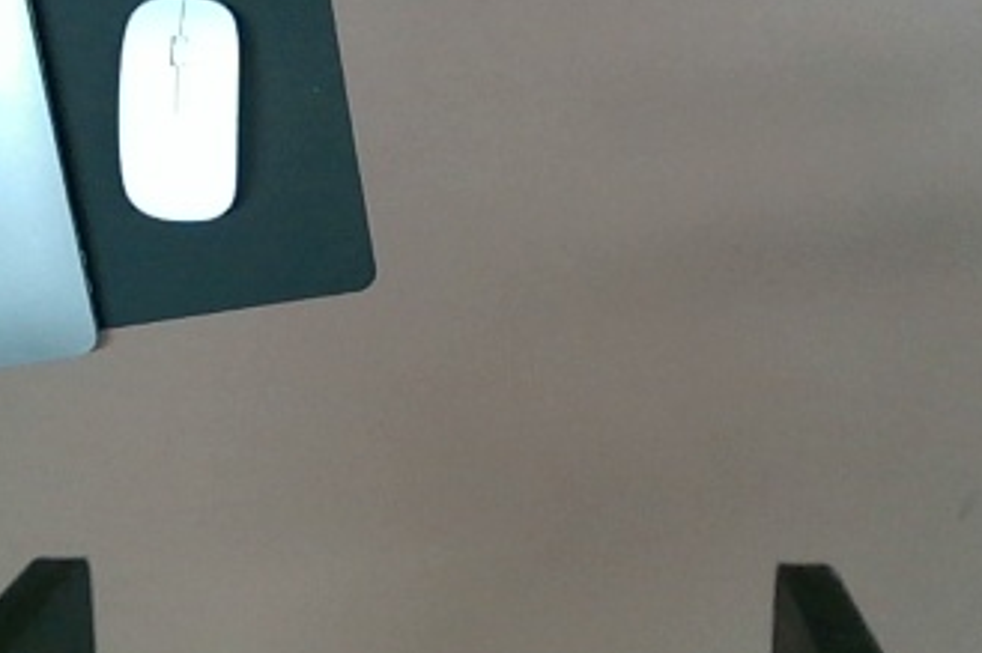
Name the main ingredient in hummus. Chickpeas
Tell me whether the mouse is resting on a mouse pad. Yes, the mouse is on a mouse pad.
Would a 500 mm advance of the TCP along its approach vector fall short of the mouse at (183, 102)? No
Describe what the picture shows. A white computer mouse sits on a dark pad beside the corner of a flat silvery object on a plain brownish-grey surface, with two dark gripper fingers at the bottom edge.
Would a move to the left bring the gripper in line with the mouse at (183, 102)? Yes
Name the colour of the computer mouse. White
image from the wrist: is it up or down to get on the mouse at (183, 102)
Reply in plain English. Move the hand up.
